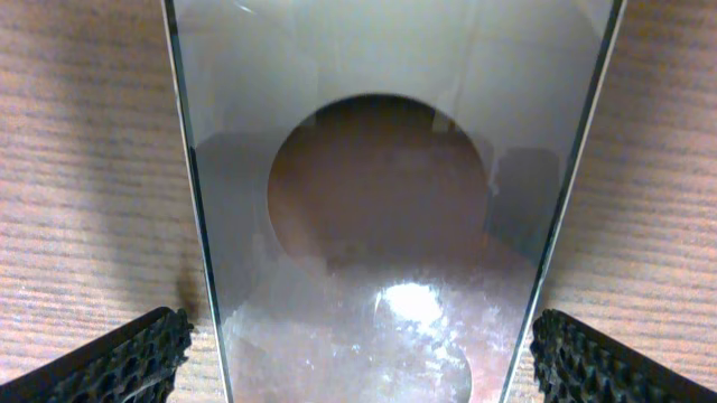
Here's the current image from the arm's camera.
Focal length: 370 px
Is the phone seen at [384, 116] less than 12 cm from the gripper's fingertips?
Yes
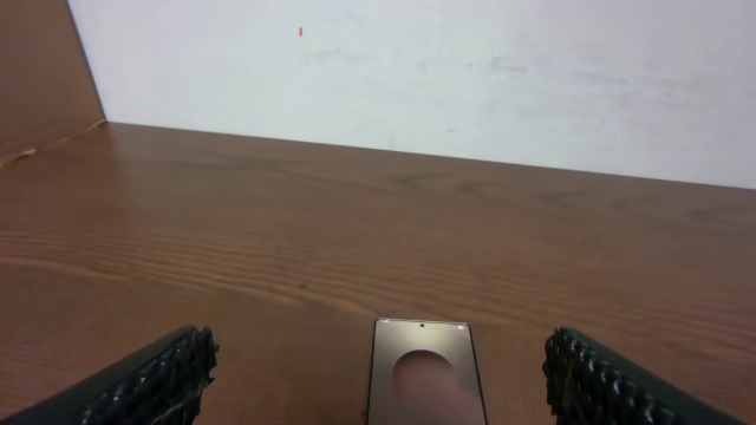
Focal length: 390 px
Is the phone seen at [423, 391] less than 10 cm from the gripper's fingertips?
No
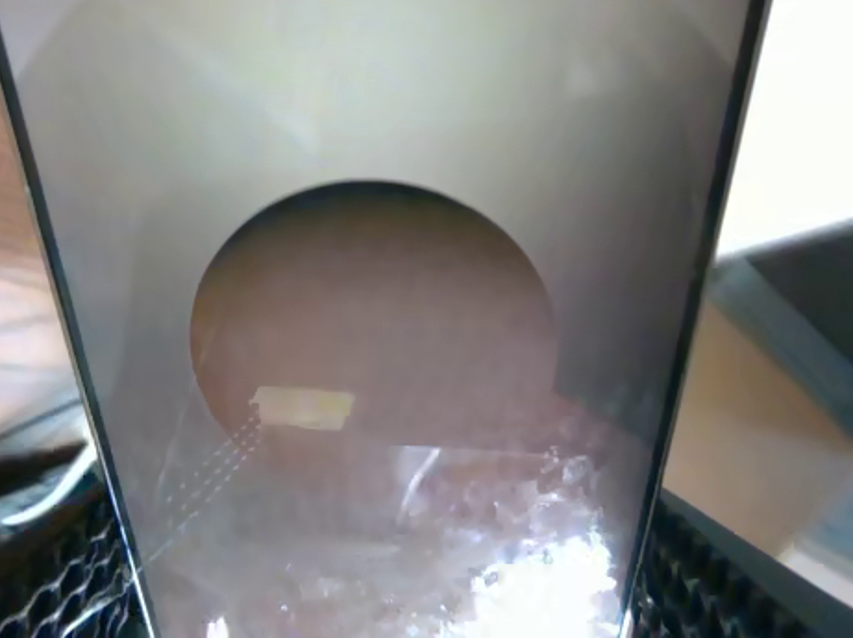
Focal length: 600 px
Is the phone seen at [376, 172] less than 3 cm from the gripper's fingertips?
No
